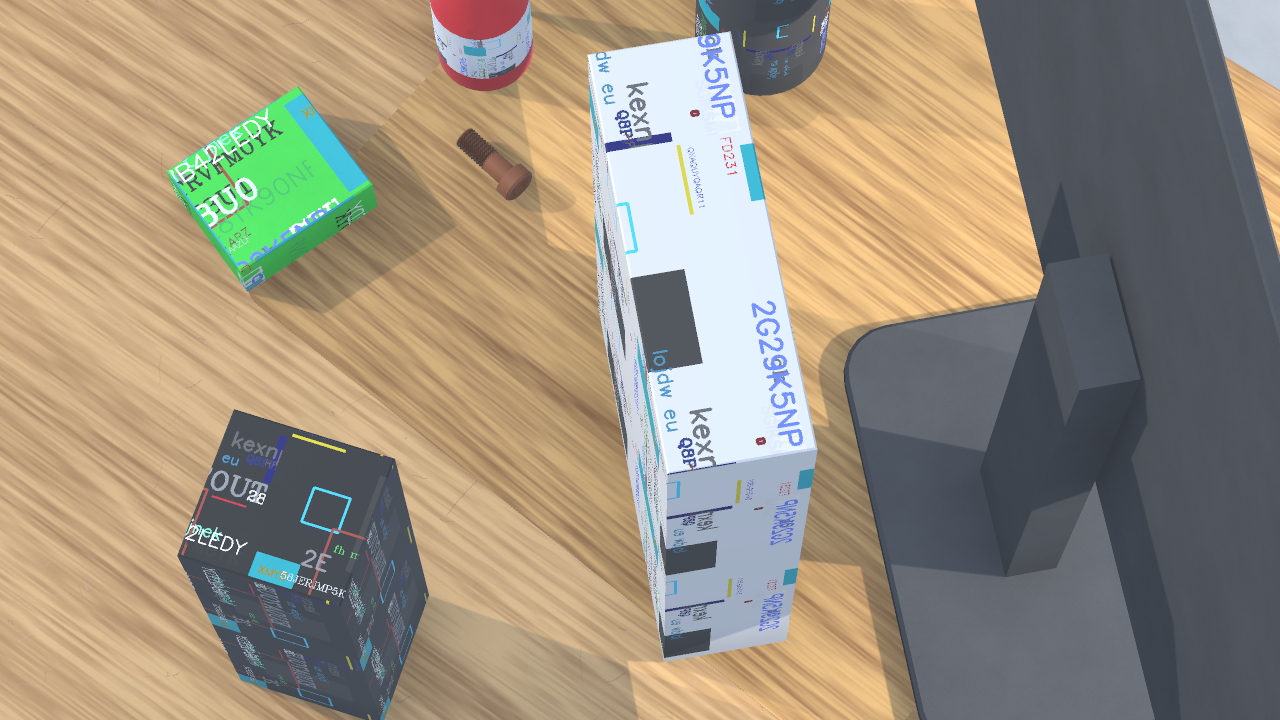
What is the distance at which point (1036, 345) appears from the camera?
50.95 inches

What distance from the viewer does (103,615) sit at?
4.859 ft

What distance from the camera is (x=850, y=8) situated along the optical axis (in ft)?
5.216

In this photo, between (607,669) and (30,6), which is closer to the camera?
(607,669)

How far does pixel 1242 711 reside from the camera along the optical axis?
1.158m

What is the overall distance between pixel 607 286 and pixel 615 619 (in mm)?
173

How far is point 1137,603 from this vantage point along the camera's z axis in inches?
51.67

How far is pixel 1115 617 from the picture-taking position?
1.469 metres

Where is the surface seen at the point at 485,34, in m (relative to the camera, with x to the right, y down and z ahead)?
(-0.076, -0.160, 1.513)

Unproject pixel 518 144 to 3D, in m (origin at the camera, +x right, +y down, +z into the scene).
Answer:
(-0.062, -0.109, 1.564)

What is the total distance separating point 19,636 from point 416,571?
0.669ft

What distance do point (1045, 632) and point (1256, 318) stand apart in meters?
0.451

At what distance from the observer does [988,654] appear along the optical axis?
1.463m

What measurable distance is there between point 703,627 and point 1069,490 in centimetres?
18.6

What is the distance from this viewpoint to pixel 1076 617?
1.469 m

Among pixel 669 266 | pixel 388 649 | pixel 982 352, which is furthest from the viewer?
pixel 982 352

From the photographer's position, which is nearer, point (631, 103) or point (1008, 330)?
point (631, 103)
